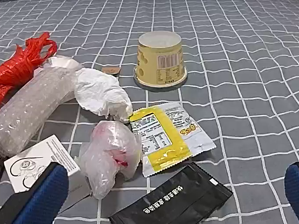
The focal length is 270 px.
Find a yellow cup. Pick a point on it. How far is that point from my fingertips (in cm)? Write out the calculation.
Where the fingertips would meet: pixel (180, 166), depth ≈ 12.9 cm
Yellow cup: pixel (161, 64), depth ≈ 39.5 cm
Forward = object depth - fingertip depth = 39.5 - 12.9 = 26.6 cm
Right of the fingertips ≈ -2.7 cm
Down from the fingertips ≈ -7.7 cm
Total distance = √(forward² + right² + down²) = √(26.6² + (-2.7)² + (-7.7)²) = 27.8 cm
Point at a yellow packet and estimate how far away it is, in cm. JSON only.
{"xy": [161, 134], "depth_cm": 32.3}
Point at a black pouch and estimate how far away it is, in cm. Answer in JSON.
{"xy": [172, 208], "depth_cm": 25.1}
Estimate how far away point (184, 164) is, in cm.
30.4
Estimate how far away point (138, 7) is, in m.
0.757
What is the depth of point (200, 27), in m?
0.648
